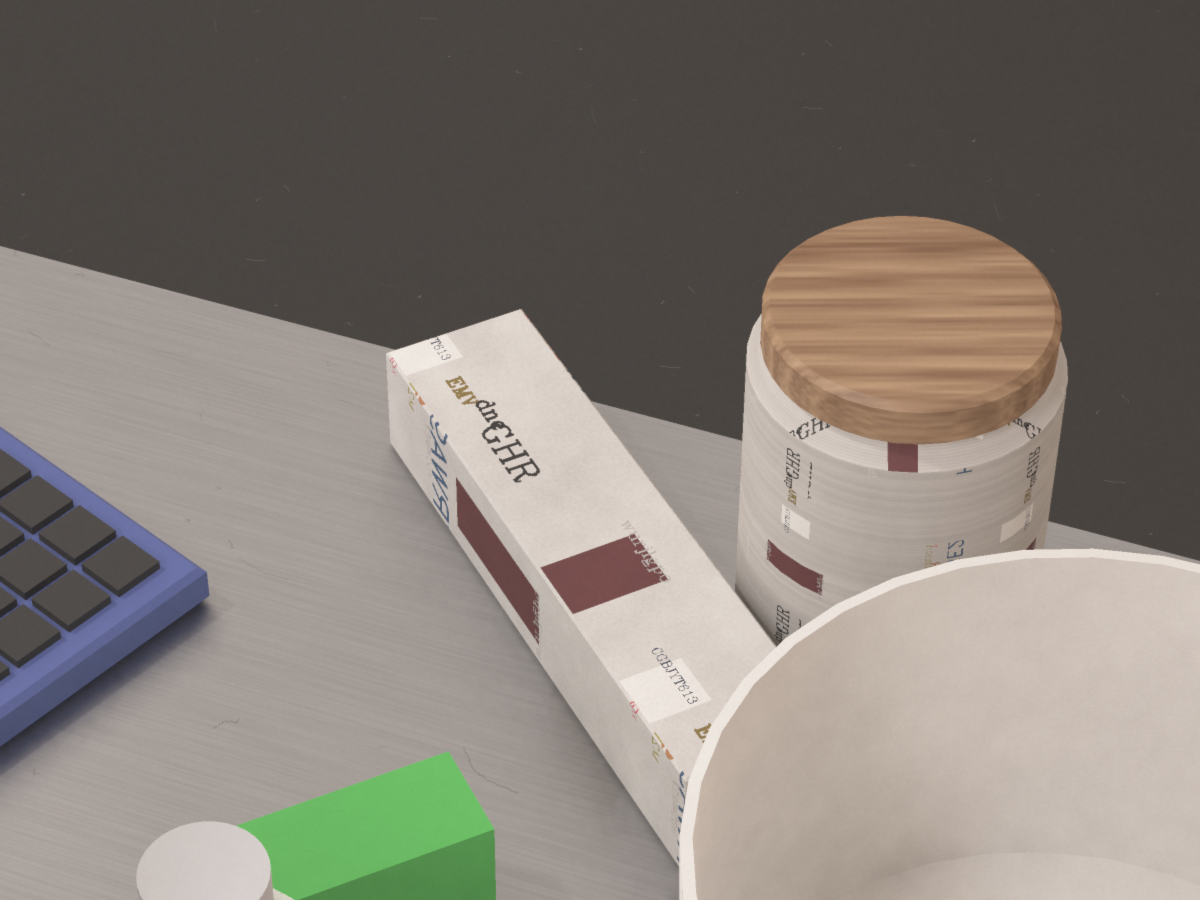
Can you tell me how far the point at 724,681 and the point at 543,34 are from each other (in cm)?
182.4

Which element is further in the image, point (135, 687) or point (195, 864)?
point (135, 687)

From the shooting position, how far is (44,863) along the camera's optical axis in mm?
889

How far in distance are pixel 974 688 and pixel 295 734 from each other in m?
0.201

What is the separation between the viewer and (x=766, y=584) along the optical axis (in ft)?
2.985

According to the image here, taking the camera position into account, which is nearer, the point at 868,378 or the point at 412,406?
the point at 868,378

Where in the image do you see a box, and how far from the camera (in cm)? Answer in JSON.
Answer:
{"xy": [576, 550], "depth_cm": 92.4}

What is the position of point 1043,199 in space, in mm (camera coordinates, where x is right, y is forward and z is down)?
(342, 2513, -193)

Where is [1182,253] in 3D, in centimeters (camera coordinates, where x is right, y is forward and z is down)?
(44.1, 246.7, -14.9)

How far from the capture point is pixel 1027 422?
863mm

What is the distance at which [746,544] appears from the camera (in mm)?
916

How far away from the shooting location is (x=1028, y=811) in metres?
0.878

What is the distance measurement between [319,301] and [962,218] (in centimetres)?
49.6

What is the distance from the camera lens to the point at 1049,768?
2.844ft

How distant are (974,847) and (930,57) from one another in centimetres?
181.9

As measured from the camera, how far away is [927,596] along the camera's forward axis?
32.06 inches

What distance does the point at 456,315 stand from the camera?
94.86 inches

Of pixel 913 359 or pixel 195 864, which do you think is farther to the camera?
pixel 913 359
